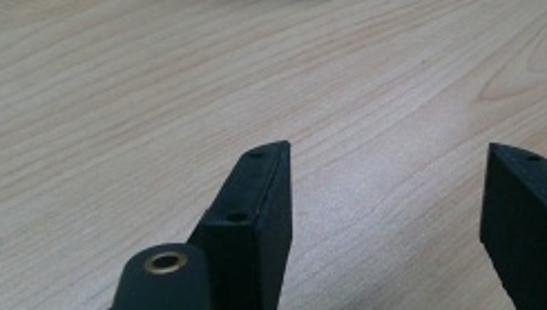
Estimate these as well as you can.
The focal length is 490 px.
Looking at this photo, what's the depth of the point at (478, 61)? around 19 centimetres
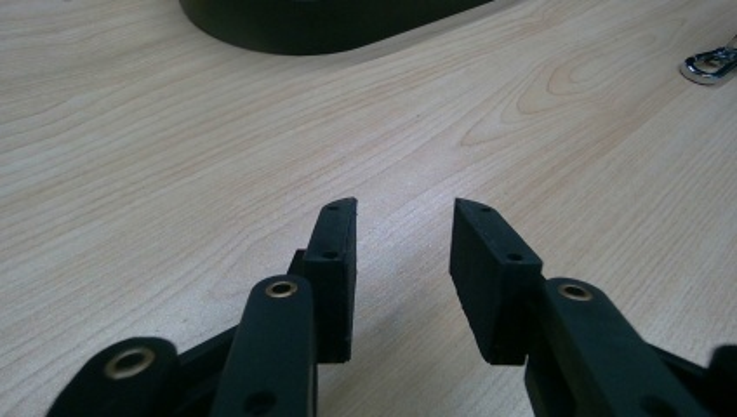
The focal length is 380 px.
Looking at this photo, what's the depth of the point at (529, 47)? around 24 centimetres
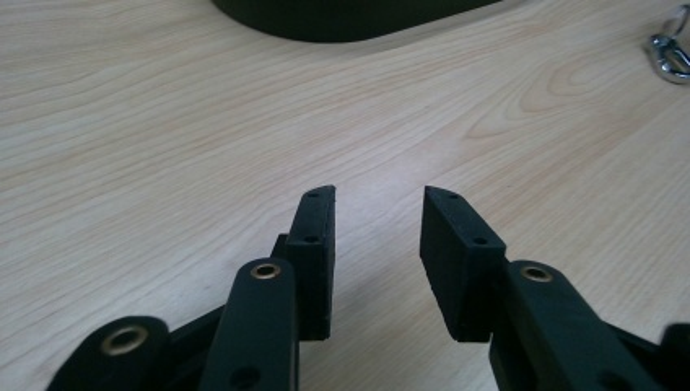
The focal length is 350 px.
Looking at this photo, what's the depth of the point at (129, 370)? around 5 centimetres
